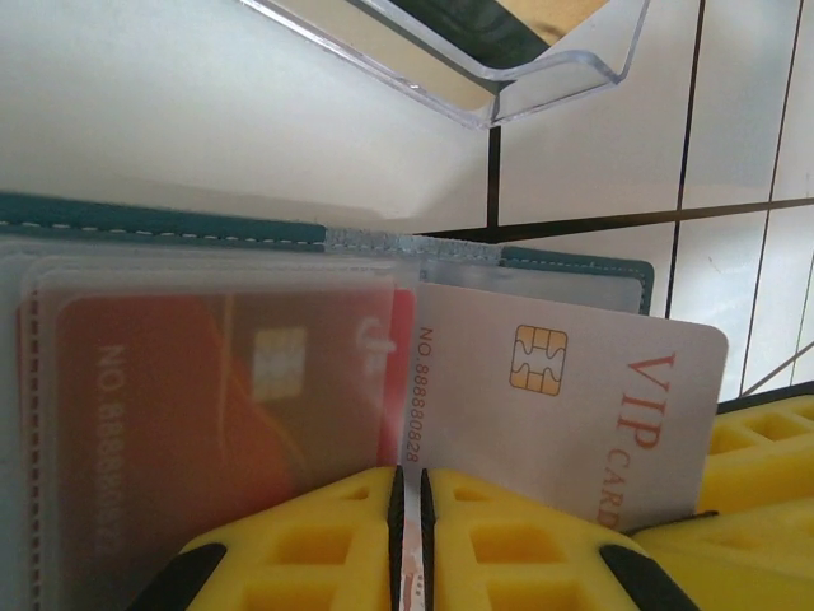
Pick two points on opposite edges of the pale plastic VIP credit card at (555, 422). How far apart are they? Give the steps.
Real size ≈ 4.8 cm
Edge pixels: (409, 406), (709, 440)
Apparent size = √((709 − 409)² + (440 − 406)²) = 302 px
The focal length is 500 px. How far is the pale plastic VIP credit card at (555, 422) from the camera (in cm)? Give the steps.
Depth = focal length × real size / apparent size = 500 × 4.8 / 302 = 7.9 cm
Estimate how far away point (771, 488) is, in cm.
8.4
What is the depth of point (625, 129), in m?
0.146
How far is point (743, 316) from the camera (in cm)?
24.1
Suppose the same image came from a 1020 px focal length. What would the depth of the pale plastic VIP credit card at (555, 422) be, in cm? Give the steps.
Depth = focal length × real size / apparent size = 1020 × 4.8 / 302 = 16.2 cm
